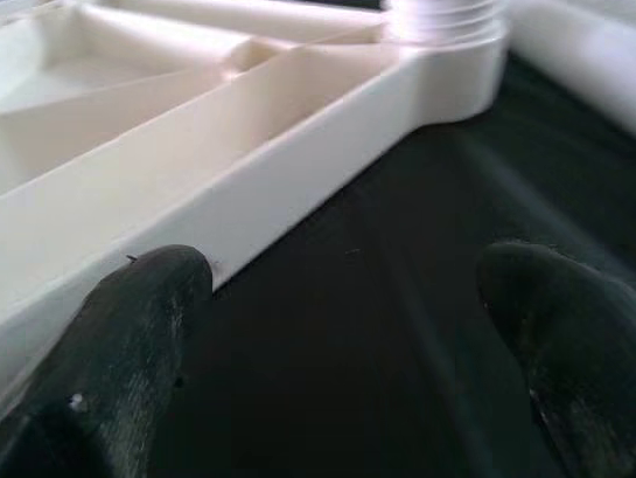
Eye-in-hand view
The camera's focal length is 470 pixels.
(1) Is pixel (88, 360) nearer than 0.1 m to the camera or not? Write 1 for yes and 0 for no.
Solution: 1
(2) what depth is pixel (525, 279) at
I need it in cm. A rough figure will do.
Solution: 8 cm
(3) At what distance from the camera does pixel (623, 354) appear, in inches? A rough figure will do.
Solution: 3 in
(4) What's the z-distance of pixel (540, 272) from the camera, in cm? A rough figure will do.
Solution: 8 cm
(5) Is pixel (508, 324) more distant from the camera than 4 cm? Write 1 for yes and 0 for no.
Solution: 1
